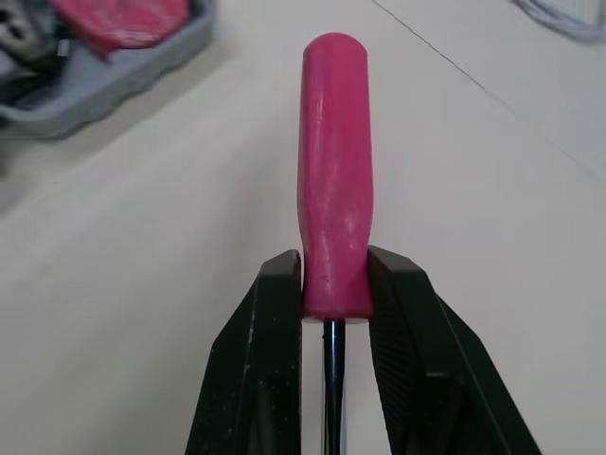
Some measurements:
Q: distance between point <212, 356> and the pink-handled screwdriver located at <333, 179>?

Approx. 2.2 in.

Q: distance between point <411, 40> and point <66, 195>?

Approx. 8.9 in.

Q: distance between point <579, 33> and point <97, 23>?

Approx. 14.0 in.

Q: distance between point <159, 229> and point <577, 51>?

Approx. 13.6 in.

